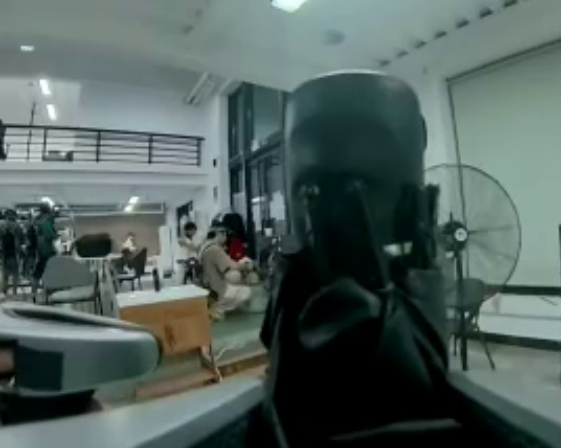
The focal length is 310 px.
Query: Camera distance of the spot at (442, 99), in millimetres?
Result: 2688 mm.
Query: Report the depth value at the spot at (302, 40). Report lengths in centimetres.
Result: 270.8 cm.
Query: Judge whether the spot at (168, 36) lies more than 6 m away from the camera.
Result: No.
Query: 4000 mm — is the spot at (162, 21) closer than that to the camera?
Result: Yes.
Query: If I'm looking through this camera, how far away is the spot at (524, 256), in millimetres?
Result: 2179 mm.
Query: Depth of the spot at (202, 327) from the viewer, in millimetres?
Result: 2245 mm.
